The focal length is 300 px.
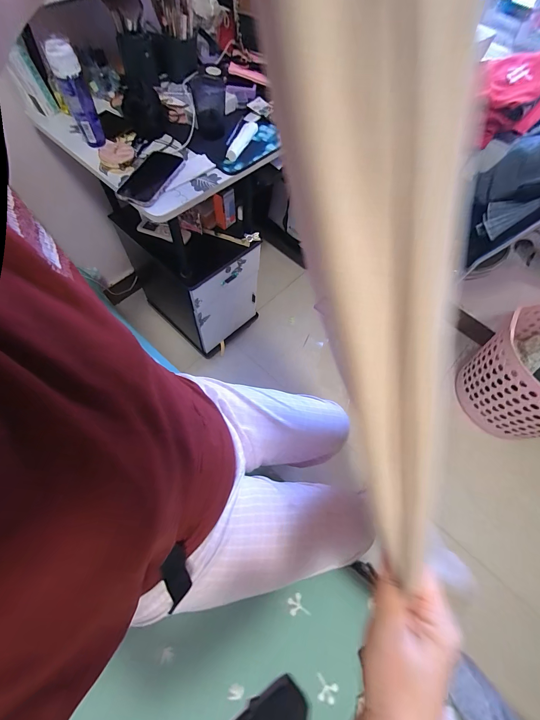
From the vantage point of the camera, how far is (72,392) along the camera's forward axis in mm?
196

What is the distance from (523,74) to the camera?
899 millimetres

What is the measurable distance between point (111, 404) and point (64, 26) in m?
0.94

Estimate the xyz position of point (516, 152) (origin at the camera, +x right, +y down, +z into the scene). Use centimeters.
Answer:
(60.7, -51.3, 75.6)

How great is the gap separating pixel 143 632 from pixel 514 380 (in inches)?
46.06

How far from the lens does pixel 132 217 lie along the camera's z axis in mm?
926

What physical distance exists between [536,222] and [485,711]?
935 mm

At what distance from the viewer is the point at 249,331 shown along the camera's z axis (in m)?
1.38

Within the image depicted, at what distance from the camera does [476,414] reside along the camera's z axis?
3.889 ft

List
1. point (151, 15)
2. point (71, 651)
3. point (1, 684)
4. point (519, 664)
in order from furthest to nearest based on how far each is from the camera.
point (519, 664) > point (151, 15) > point (71, 651) > point (1, 684)

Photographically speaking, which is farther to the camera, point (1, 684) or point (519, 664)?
point (519, 664)

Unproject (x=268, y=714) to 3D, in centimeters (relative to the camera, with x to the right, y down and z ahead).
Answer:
(-0.1, 25.1, 21.2)

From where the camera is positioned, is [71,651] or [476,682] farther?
[476,682]

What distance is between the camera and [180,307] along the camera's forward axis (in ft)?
3.36

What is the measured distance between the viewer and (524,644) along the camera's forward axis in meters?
0.89

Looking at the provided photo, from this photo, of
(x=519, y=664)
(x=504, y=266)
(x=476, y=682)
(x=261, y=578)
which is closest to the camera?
(x=261, y=578)

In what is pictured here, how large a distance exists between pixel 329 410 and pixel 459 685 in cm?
48.3

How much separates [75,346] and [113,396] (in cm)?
4.3

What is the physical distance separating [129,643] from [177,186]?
834 millimetres

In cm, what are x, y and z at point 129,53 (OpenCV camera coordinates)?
(-33.0, -71.9, 71.5)

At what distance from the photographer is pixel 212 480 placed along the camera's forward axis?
414 mm

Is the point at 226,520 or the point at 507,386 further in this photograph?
the point at 507,386

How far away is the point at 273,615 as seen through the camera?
0.53 meters
